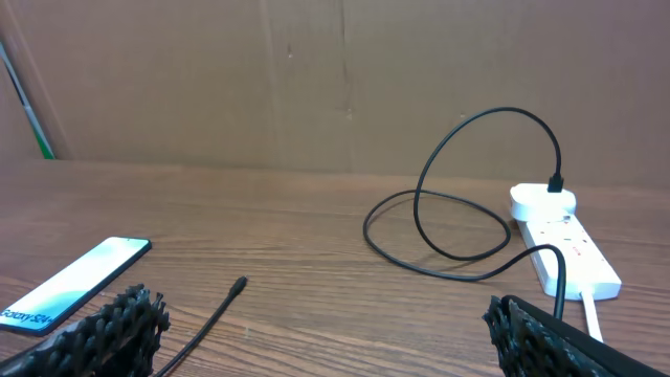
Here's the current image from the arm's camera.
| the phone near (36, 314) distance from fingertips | 41.3 cm |
